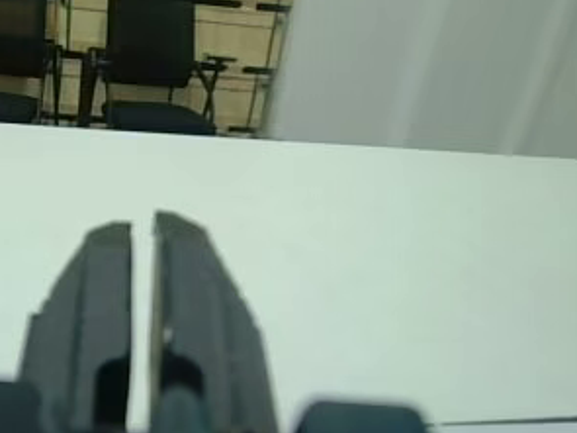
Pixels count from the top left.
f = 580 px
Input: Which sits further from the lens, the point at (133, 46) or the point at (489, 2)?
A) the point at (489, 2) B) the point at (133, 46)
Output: A
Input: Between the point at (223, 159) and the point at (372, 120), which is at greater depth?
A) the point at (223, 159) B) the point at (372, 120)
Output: B
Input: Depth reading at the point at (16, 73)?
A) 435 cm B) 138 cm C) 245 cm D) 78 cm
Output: C
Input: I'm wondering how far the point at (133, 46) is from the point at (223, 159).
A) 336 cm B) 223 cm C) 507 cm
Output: B
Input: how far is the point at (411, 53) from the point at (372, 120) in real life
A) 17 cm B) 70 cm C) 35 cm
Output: C
